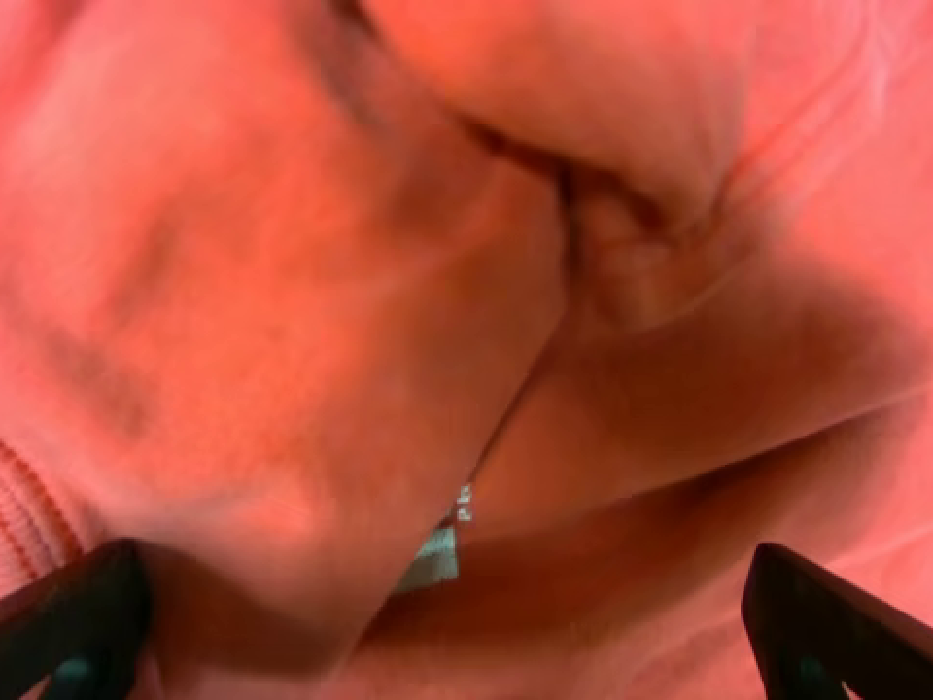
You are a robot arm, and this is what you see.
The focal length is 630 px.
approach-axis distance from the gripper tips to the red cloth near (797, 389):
1.8 inches.
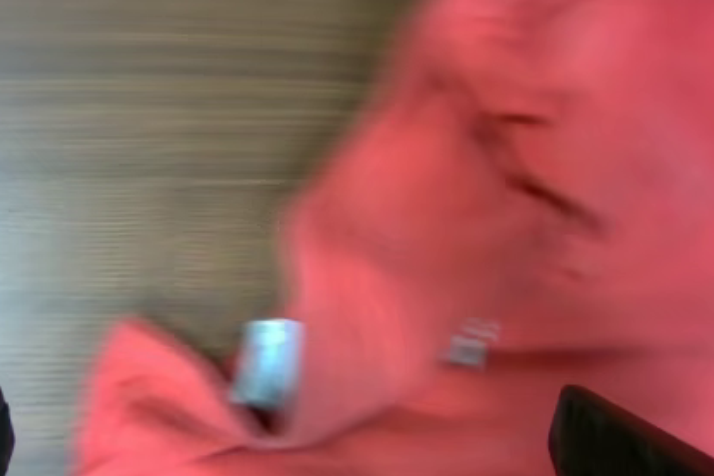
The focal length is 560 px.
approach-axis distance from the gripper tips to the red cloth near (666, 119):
6.5 inches.
